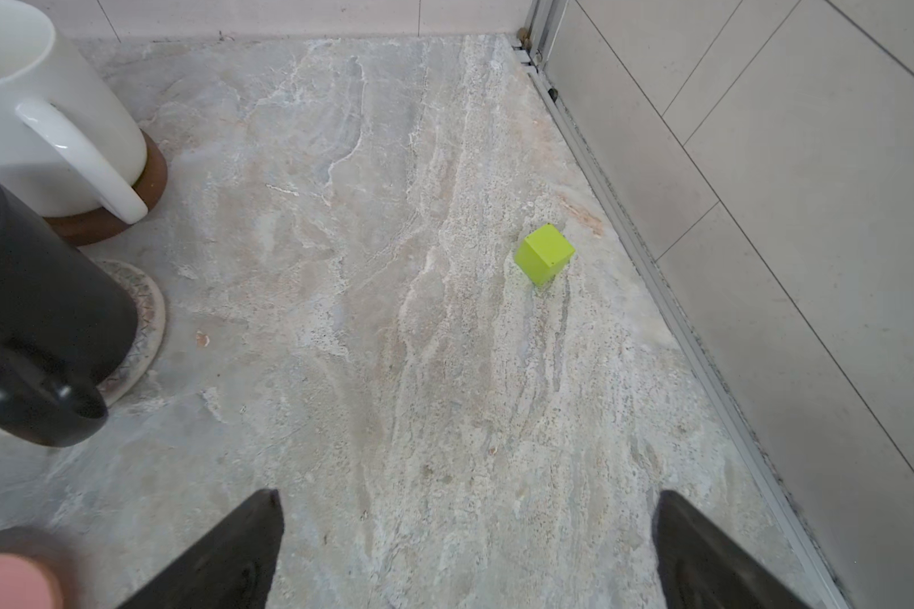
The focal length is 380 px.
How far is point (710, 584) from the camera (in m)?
0.070
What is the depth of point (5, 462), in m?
0.206
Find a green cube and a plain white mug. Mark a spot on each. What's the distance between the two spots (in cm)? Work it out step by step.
Green cube: at (547, 250), depth ≈ 28.9 cm
Plain white mug: at (29, 116), depth ≈ 20.4 cm
Gap across the image ≈ 30.1 cm
Depth gap = 28.9 − 20.4 = 8.5 cm
Distance = √(gap across the image² + depth gap²) = √(30.1² + 8.5²) = 31.3 cm
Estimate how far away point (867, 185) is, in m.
0.238
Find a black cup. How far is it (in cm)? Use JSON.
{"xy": [32, 317], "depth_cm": 17.5}
